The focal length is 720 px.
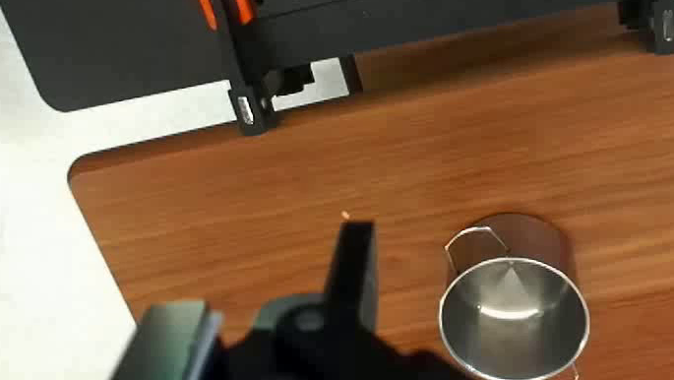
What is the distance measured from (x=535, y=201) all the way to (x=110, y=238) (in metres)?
0.311

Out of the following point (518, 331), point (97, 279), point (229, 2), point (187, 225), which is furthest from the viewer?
point (97, 279)

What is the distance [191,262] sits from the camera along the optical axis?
0.562 meters

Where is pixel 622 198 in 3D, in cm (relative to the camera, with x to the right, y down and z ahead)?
(19.5, 0.6, 47.4)

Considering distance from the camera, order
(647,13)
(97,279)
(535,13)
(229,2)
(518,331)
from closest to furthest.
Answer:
(647,13)
(535,13)
(229,2)
(518,331)
(97,279)

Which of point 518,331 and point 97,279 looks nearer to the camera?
point 518,331

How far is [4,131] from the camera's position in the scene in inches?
58.14

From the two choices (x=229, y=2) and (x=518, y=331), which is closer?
(x=229, y=2)

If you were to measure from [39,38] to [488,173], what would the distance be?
0.318m

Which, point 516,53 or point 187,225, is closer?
point 516,53

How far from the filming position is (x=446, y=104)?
471 millimetres

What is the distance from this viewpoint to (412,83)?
48.4cm

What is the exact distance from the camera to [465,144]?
0.480 m

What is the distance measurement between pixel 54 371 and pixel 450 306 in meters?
1.444

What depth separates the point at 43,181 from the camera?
4.950 feet

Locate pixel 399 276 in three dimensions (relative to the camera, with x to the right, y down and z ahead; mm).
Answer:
(47, 64, 535)

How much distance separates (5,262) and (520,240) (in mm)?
1402

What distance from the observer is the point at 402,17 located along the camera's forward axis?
1.514 feet

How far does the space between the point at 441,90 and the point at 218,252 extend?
20.7cm

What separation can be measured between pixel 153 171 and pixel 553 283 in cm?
29.5

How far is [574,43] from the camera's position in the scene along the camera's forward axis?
17.81 inches

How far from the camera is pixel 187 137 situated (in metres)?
0.530

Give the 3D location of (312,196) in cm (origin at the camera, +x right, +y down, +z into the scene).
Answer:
(-1.6, 0.4, 51.9)
